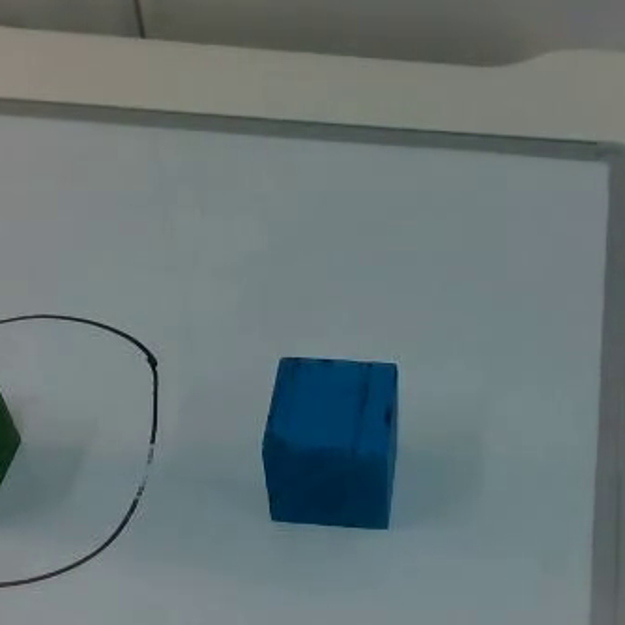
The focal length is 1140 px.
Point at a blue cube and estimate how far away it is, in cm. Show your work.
Pixel: (334, 410)
Edges: (323, 525), (335, 361)
Size in pixels = √((335 - 323)² + (525 - 361)²) = 164 px
True size ≈ 6.7 cm
Depth = focal length · true size / size in pixels = 1140 · 6.7 / 164 = 46.6 cm
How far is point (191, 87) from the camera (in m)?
0.695
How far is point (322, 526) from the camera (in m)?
0.469
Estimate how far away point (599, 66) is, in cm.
69.7
